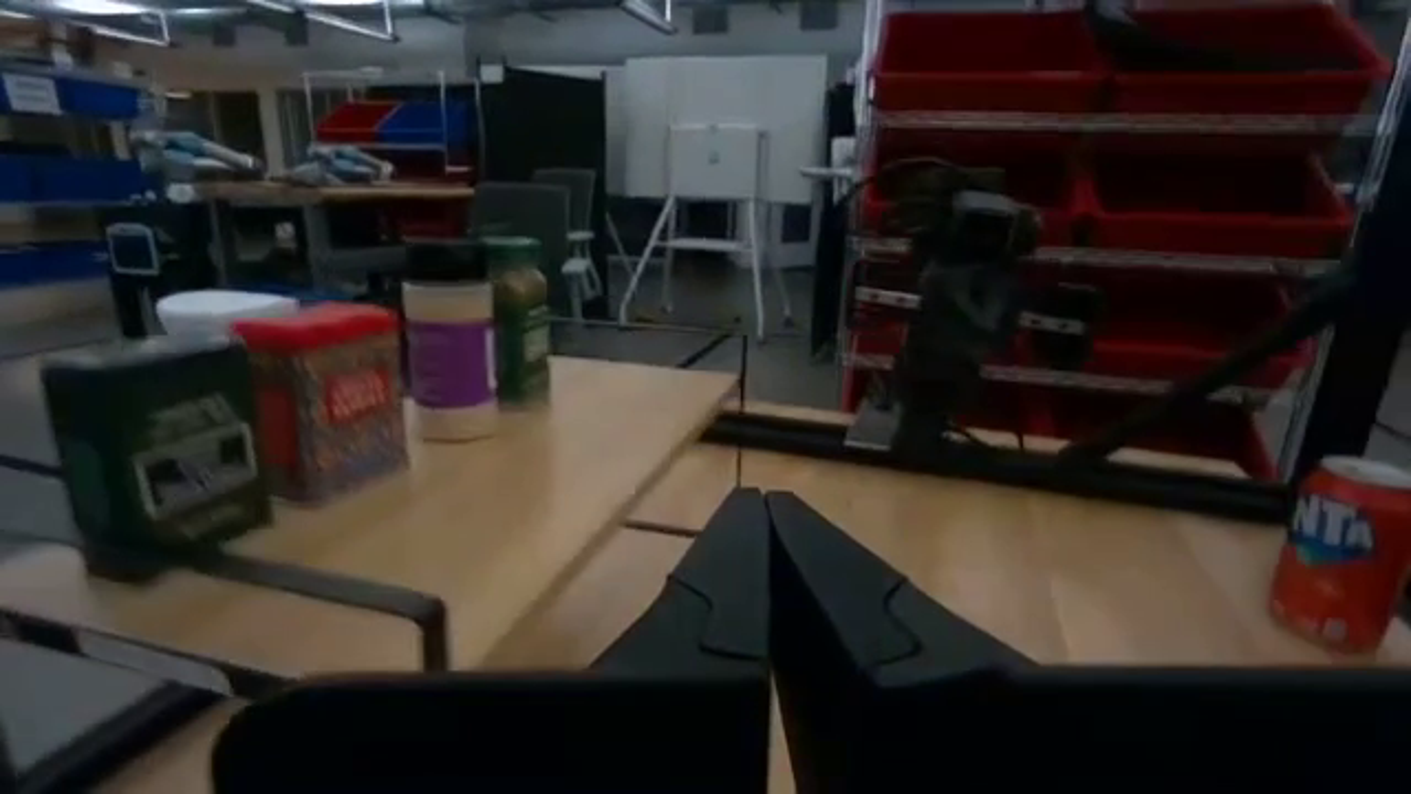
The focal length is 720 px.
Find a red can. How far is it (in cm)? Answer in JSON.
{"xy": [1345, 559], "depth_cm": 48.7}
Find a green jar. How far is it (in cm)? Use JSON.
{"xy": [512, 252], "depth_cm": 44.8}
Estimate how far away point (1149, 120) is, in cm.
175.3
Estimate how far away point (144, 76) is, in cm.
458.0
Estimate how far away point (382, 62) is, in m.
5.108
